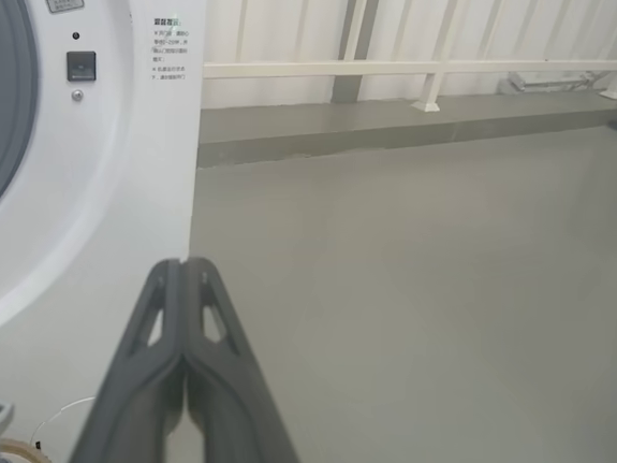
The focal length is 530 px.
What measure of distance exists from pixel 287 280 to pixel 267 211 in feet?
0.835

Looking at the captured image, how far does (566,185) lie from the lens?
62.41 inches

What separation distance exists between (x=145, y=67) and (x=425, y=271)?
0.821 metres

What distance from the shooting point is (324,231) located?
45.54 inches

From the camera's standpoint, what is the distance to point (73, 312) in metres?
0.441

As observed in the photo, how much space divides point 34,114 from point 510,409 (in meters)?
0.736

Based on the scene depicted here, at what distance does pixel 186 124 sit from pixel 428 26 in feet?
4.121

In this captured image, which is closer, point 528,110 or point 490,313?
point 490,313

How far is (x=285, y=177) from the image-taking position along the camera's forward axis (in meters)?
1.348

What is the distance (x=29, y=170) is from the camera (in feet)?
1.215

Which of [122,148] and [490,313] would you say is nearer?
[122,148]

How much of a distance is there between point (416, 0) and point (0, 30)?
4.301ft

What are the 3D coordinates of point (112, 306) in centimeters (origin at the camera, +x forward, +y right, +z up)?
(46.4, -17.6, -7.0)

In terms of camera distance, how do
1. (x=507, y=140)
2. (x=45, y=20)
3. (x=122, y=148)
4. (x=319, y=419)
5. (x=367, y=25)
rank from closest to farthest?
(x=45, y=20)
(x=122, y=148)
(x=319, y=419)
(x=367, y=25)
(x=507, y=140)

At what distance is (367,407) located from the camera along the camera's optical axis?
2.503ft

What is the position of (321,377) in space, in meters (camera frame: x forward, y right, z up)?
(0.792, 0.014, -0.205)

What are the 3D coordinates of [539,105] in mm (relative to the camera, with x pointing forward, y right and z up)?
(1777, 702, 393)

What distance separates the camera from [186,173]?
0.433m

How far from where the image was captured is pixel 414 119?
160.9 centimetres

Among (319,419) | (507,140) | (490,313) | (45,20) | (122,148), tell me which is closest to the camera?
(45,20)

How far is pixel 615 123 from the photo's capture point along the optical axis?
1.959 meters

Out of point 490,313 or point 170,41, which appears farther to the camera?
point 490,313

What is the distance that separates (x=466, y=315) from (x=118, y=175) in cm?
74.1
